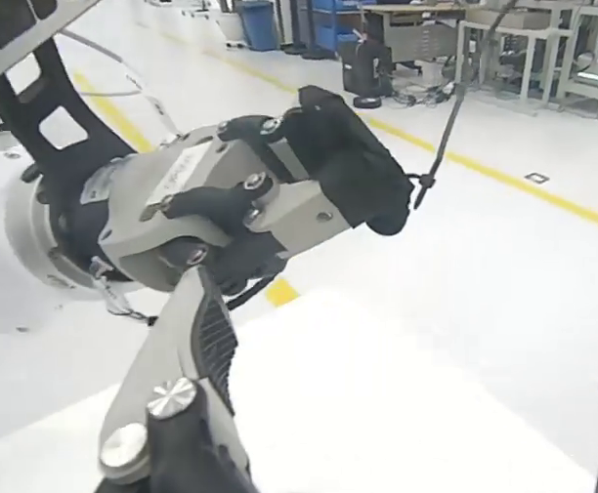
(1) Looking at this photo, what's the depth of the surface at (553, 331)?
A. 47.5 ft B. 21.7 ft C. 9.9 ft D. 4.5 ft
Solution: D
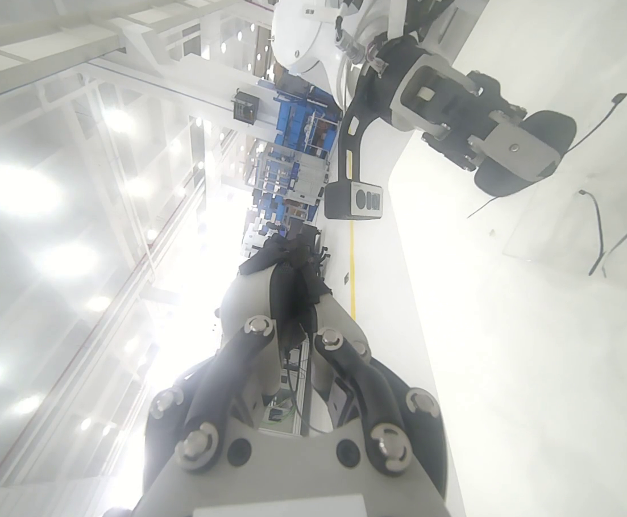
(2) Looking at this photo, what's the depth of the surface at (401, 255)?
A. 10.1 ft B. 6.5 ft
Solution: B
